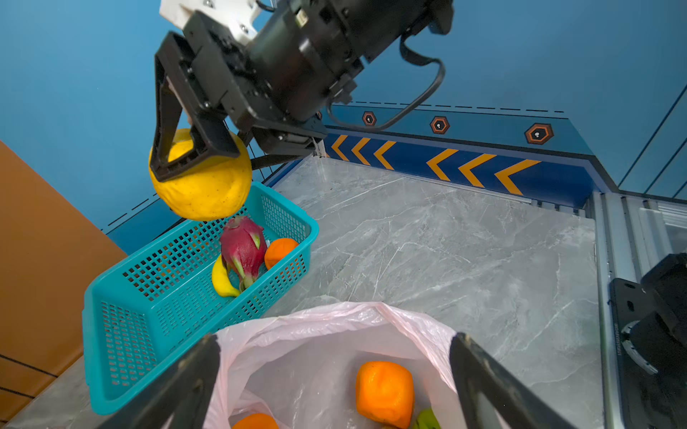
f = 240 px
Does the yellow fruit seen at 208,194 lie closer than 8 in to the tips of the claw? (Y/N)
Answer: Y
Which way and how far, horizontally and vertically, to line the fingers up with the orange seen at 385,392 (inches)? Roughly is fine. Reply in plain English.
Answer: 2 in right and 8 in down, then it's aligned.
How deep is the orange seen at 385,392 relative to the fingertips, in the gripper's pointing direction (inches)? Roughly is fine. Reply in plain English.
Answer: About 4 in.
